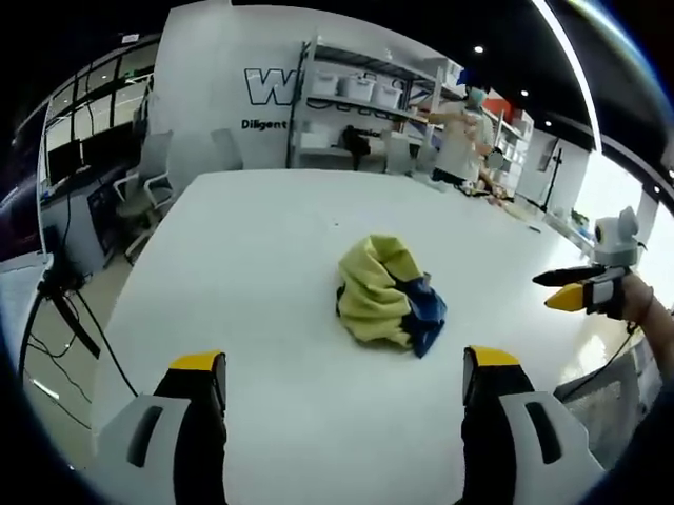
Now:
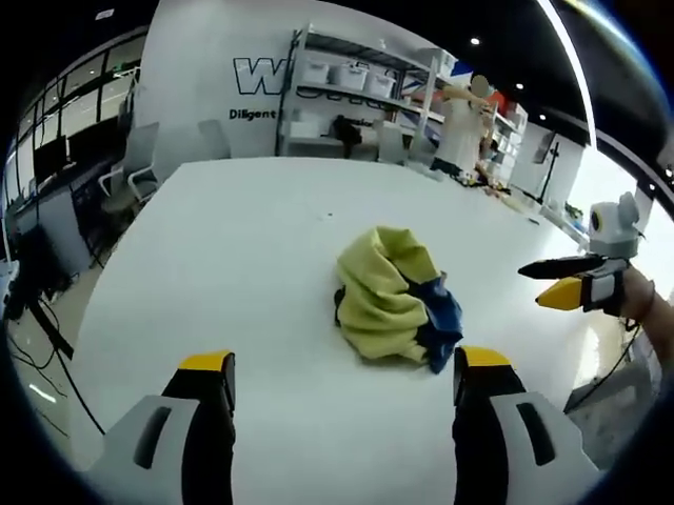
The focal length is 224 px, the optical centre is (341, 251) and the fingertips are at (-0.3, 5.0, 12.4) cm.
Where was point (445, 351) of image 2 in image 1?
[428, 339]
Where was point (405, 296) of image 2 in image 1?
[392, 290]
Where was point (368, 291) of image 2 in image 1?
[364, 288]
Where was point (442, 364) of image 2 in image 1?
[425, 349]
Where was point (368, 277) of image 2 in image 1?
[363, 275]
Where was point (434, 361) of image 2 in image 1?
[417, 346]
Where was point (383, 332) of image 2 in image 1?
[373, 320]
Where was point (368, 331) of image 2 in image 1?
[361, 319]
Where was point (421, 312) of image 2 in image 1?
[405, 304]
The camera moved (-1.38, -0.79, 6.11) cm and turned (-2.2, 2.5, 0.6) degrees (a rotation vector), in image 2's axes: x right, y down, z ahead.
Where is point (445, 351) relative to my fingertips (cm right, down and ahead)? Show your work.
Same point in image 1: (428, 339)
Lens distortion: too large to triangulate
Estimated depth ≈ 22.2 cm
Right of the camera ≈ 12.2 cm
Down from the camera ≈ 11.7 cm
From the fingertips = (right, down, depth) - fingertips = (12.2, 11.7, 22.2) - (-0.3, 5.0, 12.4) = (12.5, 6.7, 9.8) cm
Between the fingers? no
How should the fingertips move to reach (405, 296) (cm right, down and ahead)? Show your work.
Same point in image 1: (392, 290)
Lens distortion: too large to triangulate
Estimated depth ≈ 22.2 cm
Right of the camera ≈ 6.6 cm
Down from the camera ≈ 4.6 cm
From the fingertips = (right, down, depth) - fingertips = (6.6, 4.6, 22.2) - (-0.3, 5.0, 12.4) = (6.9, -0.4, 9.8) cm
Between the fingers? no
